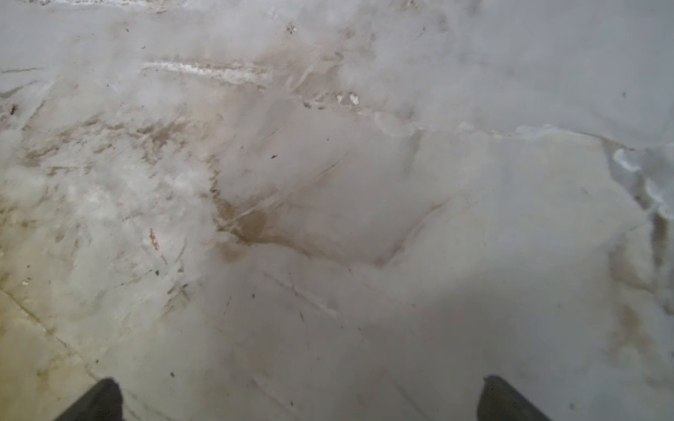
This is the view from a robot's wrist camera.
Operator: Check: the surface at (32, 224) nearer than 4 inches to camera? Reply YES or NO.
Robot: NO
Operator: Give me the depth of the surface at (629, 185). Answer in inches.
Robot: 5.1 inches
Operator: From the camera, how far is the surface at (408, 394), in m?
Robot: 0.121 metres
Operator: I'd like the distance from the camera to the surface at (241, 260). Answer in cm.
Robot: 13.8 centimetres
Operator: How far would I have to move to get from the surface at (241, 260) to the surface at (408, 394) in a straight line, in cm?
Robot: 7.1 centimetres
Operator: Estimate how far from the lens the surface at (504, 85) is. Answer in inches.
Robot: 5.6 inches
